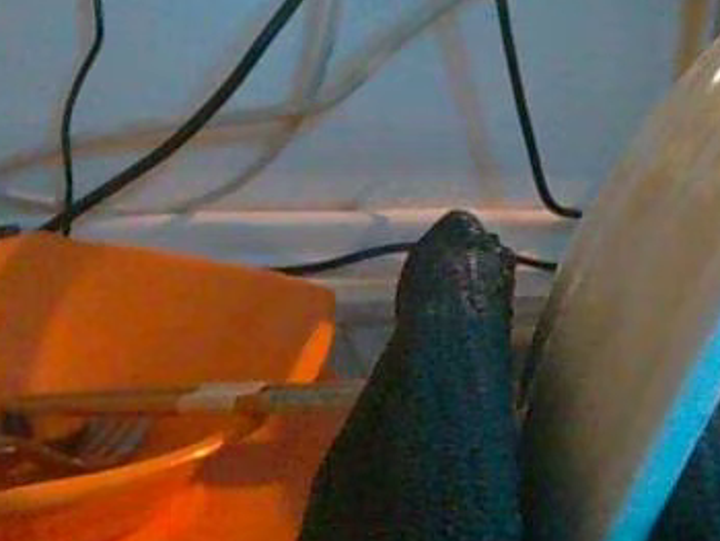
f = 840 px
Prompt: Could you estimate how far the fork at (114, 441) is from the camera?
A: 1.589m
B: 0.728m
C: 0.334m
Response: C: 0.334m

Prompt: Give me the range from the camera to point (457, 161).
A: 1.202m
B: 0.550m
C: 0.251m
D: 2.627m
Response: B: 0.550m

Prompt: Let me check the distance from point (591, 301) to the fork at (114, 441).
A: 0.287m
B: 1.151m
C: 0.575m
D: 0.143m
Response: A: 0.287m

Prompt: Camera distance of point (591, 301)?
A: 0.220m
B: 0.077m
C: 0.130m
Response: B: 0.077m

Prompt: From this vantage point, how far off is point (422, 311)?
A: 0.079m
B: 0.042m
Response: A: 0.079m

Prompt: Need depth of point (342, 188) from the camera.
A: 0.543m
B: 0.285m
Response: A: 0.543m

